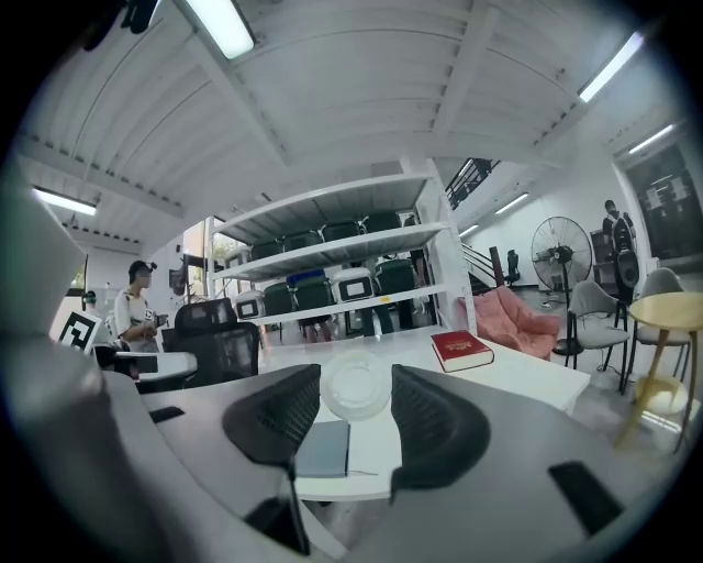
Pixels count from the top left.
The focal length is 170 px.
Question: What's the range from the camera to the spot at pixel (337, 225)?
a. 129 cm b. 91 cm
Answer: a

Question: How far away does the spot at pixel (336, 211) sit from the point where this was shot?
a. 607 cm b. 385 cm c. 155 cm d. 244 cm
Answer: c

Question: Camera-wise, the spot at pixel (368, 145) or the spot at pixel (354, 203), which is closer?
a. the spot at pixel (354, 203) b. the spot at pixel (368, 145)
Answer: a

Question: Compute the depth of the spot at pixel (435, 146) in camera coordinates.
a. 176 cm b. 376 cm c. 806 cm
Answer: a

